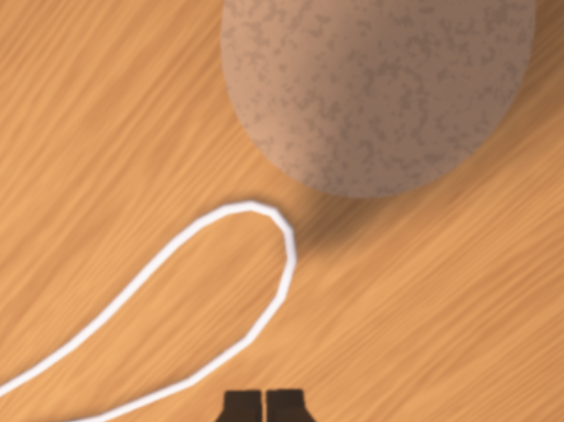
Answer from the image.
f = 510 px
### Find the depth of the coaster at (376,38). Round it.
Maybe 6 inches.

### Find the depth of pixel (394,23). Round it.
Maybe 6 inches.

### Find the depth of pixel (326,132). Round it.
Maybe 6 inches.

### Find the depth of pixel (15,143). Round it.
Maybe 6 inches.

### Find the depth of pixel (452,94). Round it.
Maybe 6 inches.

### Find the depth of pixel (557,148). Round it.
Maybe 6 inches.

